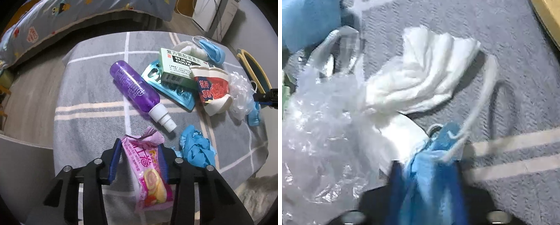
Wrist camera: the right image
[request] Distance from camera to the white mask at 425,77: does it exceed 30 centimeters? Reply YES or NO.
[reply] NO
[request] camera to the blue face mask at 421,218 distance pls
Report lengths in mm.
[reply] approximately 110 millimeters
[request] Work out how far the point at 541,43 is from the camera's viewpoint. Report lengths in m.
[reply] approximately 0.144 meters
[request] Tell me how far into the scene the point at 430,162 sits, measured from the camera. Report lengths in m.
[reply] approximately 0.119 meters
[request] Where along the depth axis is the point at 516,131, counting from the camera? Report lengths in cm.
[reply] approximately 14.2 centimeters
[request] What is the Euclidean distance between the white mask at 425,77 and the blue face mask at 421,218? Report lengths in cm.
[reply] approximately 8.4 centimeters
